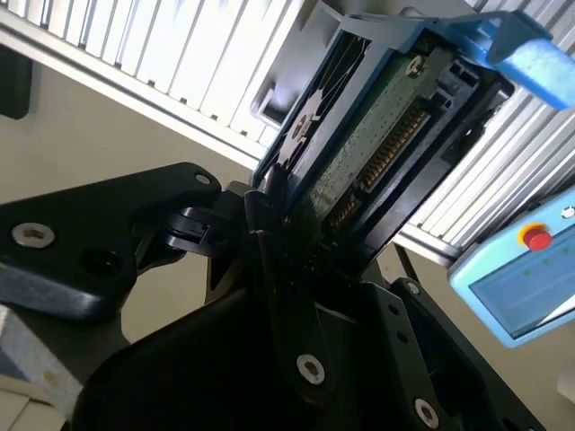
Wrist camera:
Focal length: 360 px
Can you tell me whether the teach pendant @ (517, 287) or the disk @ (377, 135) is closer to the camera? the disk
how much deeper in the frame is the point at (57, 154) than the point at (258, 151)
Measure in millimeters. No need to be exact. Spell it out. eight hundred ninety-five millimetres
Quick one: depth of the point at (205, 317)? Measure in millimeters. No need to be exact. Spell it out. seventy-six millimetres
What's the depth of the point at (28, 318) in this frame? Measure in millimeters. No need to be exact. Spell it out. sixty-one millimetres
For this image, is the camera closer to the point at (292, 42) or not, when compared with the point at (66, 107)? yes
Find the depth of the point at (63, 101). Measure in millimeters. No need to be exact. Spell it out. one thousand two hundred forty-one millimetres
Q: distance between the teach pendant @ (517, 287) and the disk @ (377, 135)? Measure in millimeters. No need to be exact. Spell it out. five hundred thirty-two millimetres
